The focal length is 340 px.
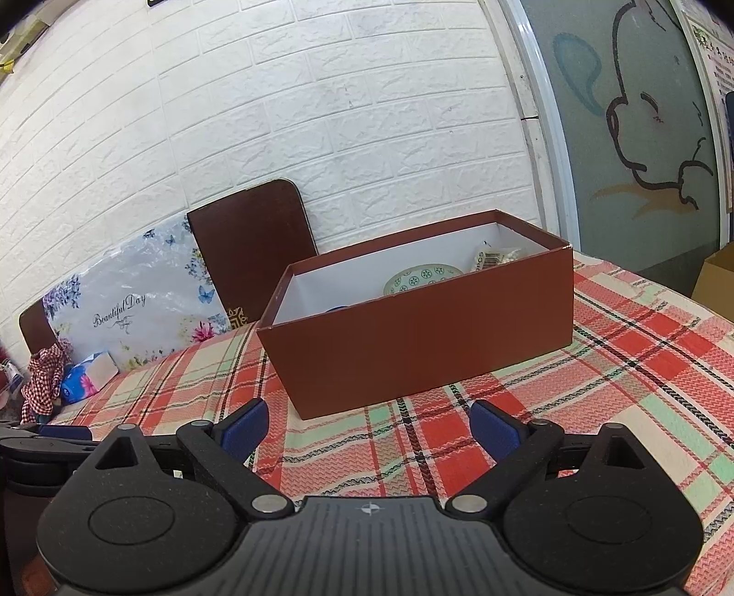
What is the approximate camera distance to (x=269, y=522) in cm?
5.0

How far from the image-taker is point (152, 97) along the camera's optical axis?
1.521 ft

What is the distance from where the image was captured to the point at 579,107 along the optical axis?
0.559 metres

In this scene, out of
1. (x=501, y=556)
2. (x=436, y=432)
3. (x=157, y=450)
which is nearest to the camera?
(x=501, y=556)

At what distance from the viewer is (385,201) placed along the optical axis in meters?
0.621

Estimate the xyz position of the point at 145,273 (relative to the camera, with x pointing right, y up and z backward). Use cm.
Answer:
(-45.3, 9.7, -56.9)

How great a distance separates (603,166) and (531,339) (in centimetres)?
65.2

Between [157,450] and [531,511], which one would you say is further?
[157,450]

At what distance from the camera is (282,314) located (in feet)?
1.160

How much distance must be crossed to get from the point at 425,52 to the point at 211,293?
0.642 meters

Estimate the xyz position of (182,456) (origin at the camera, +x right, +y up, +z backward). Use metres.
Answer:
(-0.052, -0.037, -0.077)

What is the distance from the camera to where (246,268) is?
601 mm

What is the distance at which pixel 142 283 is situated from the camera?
1.881ft

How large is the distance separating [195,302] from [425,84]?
62.3cm

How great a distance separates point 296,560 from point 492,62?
808 mm

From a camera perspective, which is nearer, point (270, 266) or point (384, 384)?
point (384, 384)

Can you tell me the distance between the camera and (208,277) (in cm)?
59.5

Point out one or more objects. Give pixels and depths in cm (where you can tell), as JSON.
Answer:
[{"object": "blue tissue pack", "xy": [90, 376], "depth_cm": 52.7}, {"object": "brown open box", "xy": [427, 349], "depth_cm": 29.1}, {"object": "patterned bowl", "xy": [422, 280]}, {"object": "red checked cloth", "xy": [44, 381]}, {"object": "cardboard carton", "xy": [716, 280]}, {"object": "clear packet", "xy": [498, 257]}]
